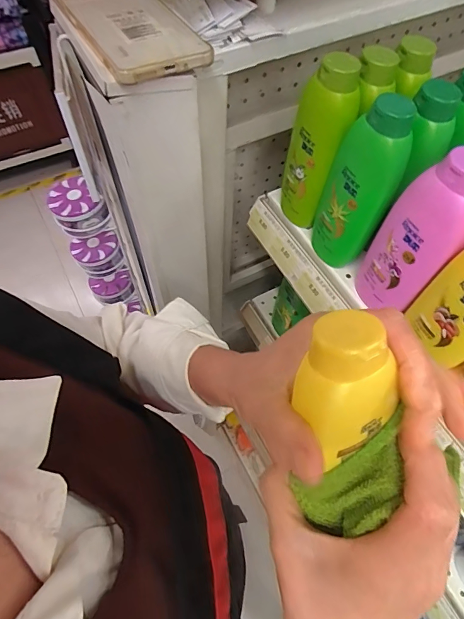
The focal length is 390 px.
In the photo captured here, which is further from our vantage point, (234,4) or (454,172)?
(234,4)

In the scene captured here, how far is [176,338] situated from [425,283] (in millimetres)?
214

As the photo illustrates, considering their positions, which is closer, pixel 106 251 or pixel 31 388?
pixel 31 388

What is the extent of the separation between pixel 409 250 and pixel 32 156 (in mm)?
2200

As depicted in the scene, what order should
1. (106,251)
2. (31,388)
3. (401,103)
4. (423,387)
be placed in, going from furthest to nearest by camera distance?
1. (106,251)
2. (401,103)
3. (31,388)
4. (423,387)

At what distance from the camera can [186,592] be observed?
0.251 metres

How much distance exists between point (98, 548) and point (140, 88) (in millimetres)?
310

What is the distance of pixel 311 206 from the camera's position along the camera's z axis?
0.397m

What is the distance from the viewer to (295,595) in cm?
19.8

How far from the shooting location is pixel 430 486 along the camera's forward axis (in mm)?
166

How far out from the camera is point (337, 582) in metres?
0.189

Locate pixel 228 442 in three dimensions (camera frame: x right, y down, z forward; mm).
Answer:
(-13, 501, 1454)

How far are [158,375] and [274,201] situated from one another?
0.251 meters

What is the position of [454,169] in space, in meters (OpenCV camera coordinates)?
(0.144, -0.090, 0.248)

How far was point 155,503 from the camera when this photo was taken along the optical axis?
263mm

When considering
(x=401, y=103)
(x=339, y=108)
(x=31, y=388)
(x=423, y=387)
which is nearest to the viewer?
(x=423, y=387)

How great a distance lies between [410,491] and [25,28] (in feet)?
6.849

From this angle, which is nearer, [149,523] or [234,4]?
[149,523]

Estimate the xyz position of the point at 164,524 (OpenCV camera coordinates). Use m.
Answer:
(-0.046, 0.147, 0.263)

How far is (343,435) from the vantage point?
178mm

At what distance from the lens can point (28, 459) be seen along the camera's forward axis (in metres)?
0.185

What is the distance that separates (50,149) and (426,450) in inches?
90.59

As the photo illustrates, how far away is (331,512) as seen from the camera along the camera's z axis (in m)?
0.207
